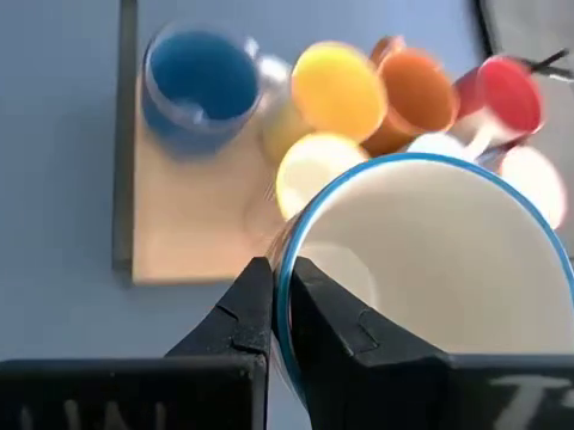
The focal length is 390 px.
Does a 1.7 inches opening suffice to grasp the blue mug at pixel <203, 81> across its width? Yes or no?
No.
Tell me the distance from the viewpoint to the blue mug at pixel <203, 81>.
0.325 meters.
